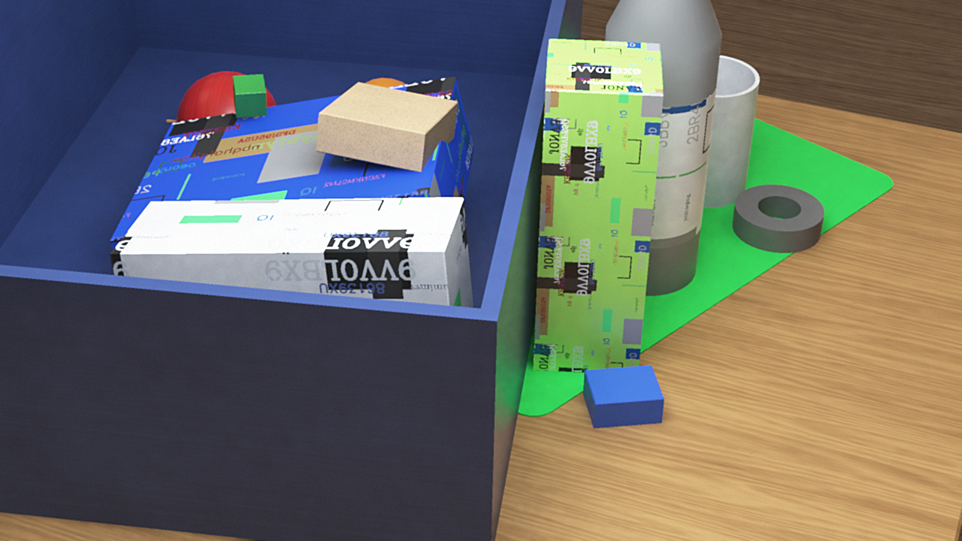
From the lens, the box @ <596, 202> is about 983 mm away.
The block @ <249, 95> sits 1120 mm from the camera.
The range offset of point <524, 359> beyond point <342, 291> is 139 mm.
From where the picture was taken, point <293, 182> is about 1041 mm away.
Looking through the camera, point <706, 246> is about 1186 mm away.
